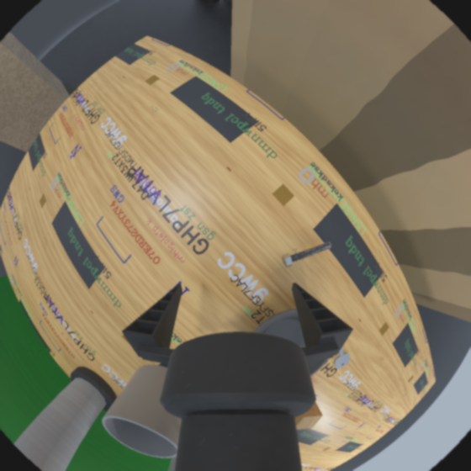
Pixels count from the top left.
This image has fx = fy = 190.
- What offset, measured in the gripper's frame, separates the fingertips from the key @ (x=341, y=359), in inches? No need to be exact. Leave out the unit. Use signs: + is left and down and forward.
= [-6, +5, +0]
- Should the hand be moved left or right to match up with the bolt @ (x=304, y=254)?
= right
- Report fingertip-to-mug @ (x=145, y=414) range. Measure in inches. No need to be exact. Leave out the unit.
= 6
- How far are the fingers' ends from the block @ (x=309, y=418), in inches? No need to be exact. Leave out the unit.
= 9
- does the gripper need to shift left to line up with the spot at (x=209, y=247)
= yes
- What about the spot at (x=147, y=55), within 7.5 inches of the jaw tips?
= no
